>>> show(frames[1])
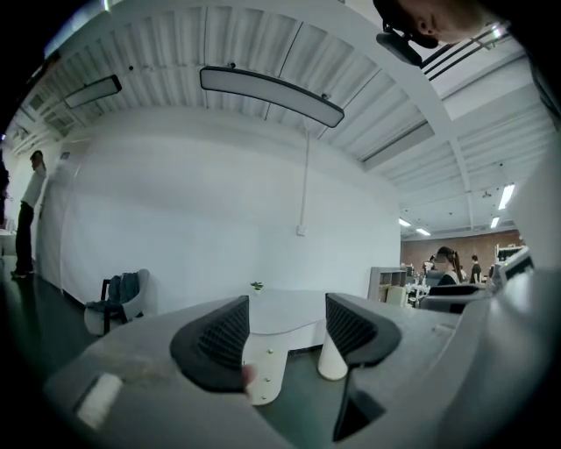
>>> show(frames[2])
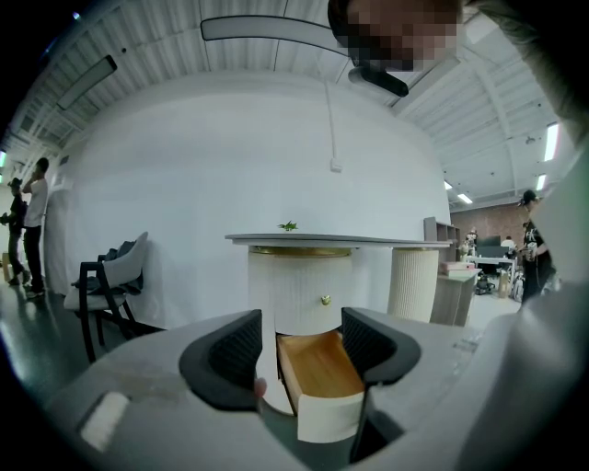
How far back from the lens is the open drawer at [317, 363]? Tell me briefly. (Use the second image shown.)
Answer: Approximately 15.0 inches.
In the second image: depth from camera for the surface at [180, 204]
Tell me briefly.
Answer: Close to 28.2 inches.
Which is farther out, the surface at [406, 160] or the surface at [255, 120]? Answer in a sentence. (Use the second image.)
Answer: The surface at [406, 160] is more distant.
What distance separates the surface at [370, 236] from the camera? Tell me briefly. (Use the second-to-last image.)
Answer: Looks like 62.0 inches.
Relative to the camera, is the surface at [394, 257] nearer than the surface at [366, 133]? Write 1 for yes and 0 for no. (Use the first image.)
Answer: 0
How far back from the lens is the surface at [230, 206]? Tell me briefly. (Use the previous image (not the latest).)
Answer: 42.1 inches from the camera.
